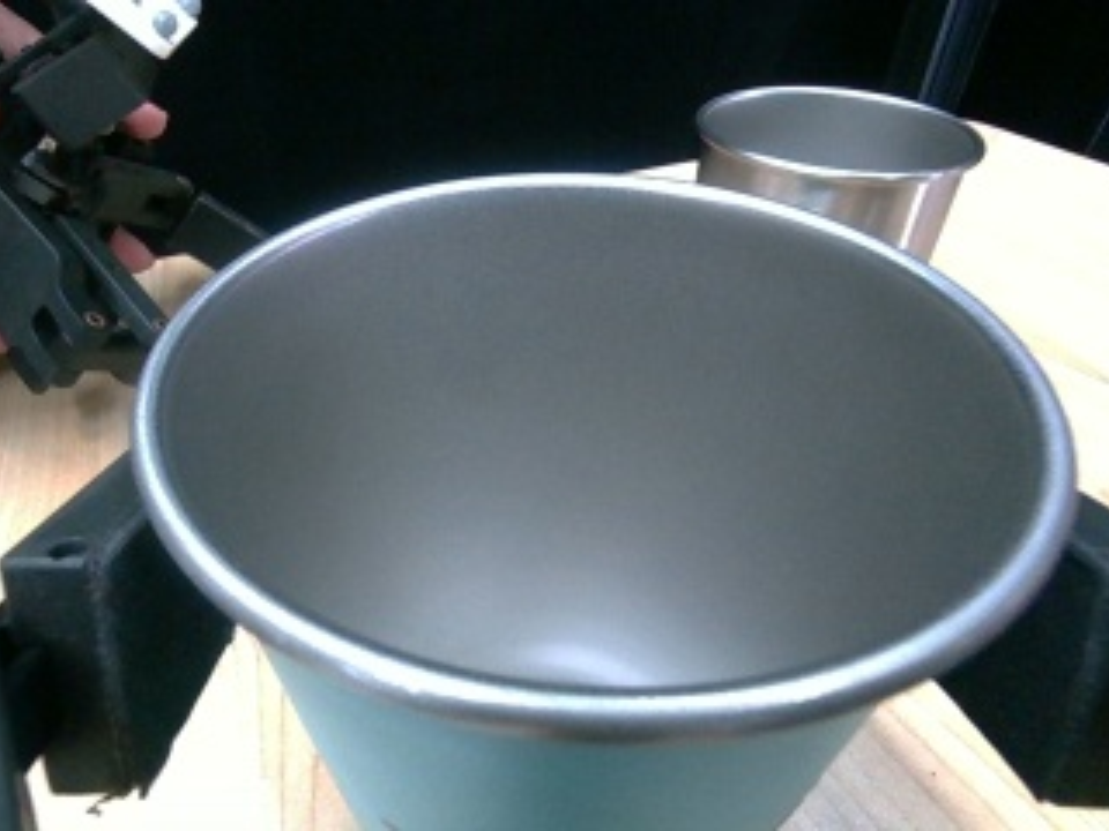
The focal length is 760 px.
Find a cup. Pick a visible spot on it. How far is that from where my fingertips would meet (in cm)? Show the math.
Where the fingertips would meet: pixel (536, 458), depth ≈ 11.2 cm
Cup: pixel (778, 126), depth ≈ 24.5 cm
Ahead = object depth - fingertip depth = 24.5 - 11.2 = 13.3 cm
Right of the fingertips ≈ 9.0 cm
Down from the fingertips ≈ -10.1 cm
Distance = √(ahead² + right² + down²) = √(13.3² + 9.0² + (-10.1)²) = 19.0 cm
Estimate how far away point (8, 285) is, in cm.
19.2
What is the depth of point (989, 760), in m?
0.154
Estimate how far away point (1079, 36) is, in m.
1.053
